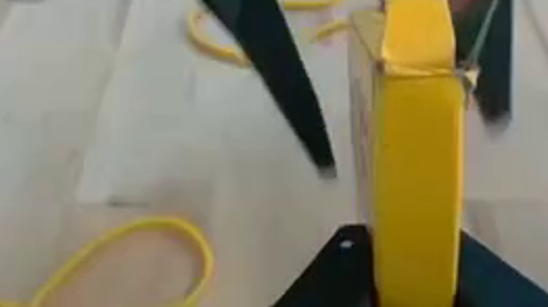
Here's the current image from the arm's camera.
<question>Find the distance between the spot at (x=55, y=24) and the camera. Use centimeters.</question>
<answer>28.9 cm</answer>
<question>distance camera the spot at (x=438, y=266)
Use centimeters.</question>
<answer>7.9 cm</answer>
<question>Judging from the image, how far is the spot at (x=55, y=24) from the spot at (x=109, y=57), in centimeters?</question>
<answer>3.0 cm</answer>
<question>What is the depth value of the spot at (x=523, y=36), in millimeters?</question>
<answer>314 mm</answer>
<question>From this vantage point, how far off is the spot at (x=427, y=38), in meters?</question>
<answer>0.081 m</answer>
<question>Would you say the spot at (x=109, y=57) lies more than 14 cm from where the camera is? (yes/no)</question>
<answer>yes</answer>
